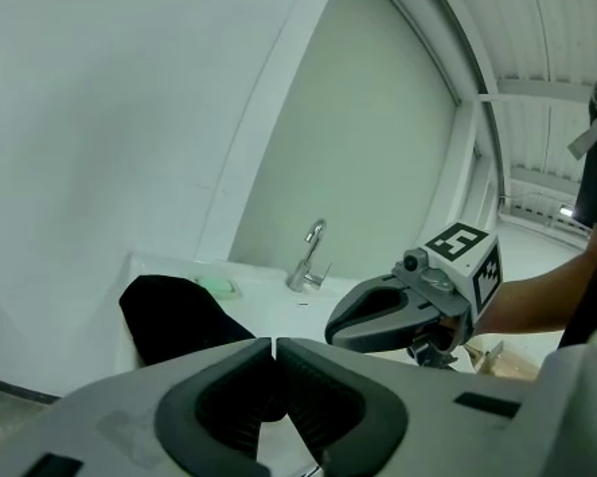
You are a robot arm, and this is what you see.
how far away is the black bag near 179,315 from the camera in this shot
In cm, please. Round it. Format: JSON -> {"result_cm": 25}
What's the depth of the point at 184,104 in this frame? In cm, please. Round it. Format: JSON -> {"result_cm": 39}
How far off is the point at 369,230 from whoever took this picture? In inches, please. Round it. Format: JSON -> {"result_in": 47}
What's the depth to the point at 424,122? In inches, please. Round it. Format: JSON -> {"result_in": 49}
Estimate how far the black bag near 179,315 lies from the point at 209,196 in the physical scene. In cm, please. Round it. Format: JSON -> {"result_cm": 33}
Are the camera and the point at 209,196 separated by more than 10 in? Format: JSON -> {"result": true}
